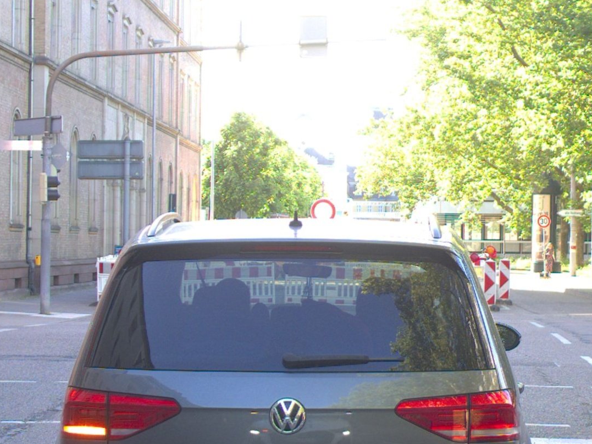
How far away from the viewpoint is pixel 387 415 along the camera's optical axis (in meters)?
6.08

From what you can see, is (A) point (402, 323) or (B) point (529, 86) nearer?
(A) point (402, 323)

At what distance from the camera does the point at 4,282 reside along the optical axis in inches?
1681

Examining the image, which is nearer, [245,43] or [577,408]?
[577,408]

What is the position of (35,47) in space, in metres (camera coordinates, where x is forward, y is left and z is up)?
(47.10, 6.46, 4.30)

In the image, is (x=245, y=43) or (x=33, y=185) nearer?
(x=245, y=43)

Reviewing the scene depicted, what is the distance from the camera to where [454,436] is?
6111 mm

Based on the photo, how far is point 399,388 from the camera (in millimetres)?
6125

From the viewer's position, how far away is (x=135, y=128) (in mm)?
61015

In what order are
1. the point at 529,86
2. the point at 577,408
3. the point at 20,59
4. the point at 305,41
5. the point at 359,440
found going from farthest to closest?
the point at 529,86 > the point at 20,59 > the point at 305,41 > the point at 577,408 > the point at 359,440

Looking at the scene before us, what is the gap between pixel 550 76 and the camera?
64.2m

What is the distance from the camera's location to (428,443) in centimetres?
606

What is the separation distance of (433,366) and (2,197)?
37.6 m

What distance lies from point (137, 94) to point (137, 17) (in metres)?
2.49

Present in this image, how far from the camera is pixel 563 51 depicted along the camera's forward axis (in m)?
58.6

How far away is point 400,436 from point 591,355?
18842mm

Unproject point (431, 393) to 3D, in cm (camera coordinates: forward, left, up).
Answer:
(612, -44, -56)

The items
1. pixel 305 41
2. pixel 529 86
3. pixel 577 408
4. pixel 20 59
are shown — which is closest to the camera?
pixel 577 408

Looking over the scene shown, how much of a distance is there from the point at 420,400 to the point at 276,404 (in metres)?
0.48

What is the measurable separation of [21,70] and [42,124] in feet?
17.8

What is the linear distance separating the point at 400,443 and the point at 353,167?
3768cm

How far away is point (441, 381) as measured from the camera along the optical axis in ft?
20.0

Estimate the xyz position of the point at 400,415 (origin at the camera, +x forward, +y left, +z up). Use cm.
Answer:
(608, -34, -62)
